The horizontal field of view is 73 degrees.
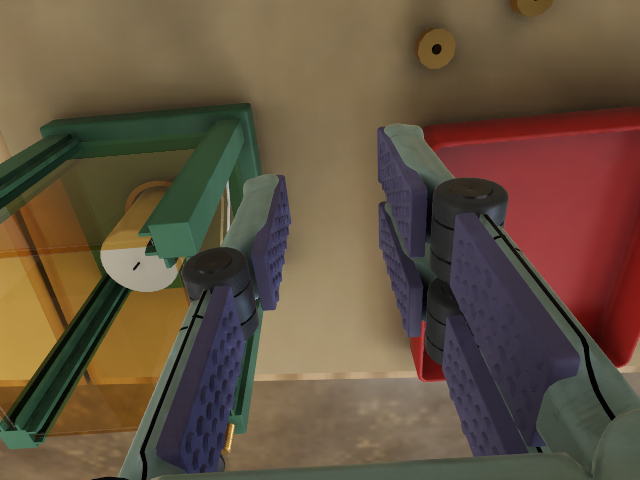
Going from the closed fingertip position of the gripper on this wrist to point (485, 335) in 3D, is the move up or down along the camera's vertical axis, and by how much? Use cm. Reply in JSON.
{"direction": "down", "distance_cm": 2.2}

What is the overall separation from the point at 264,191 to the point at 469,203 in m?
0.065

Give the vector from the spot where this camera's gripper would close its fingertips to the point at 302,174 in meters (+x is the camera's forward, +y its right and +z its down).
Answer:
(0.217, -0.019, -0.047)

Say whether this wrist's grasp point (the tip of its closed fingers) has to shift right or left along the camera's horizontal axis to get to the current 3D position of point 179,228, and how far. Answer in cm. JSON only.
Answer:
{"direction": "left", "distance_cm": 6.2}

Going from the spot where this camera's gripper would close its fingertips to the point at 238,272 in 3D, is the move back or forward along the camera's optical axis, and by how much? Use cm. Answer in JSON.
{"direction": "back", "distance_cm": 3.6}

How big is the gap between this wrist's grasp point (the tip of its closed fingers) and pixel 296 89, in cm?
21.1

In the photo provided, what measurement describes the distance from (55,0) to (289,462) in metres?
2.096

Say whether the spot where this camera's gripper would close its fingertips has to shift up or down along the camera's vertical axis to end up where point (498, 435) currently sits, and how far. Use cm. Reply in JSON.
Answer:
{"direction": "down", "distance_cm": 3.9}

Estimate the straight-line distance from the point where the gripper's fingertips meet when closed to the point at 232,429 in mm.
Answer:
162

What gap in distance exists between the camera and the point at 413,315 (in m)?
0.111

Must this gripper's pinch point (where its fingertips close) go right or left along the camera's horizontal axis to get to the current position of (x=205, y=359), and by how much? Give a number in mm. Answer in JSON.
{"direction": "left", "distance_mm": 24}

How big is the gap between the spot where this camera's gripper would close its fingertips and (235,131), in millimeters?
174

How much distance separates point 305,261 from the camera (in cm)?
39.2

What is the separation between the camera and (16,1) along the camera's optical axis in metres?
0.281

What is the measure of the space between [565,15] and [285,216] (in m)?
0.277

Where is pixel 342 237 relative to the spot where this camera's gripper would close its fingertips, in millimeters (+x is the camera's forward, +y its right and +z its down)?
(249, 15, 4)

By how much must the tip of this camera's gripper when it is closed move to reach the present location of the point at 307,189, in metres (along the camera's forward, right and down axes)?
(0.224, -0.015, -0.036)

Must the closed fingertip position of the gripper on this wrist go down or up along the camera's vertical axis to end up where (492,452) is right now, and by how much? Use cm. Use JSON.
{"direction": "down", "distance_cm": 4.2}

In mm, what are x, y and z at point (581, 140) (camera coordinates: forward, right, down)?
(333, 203, -77)

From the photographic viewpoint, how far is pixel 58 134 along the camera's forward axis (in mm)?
304
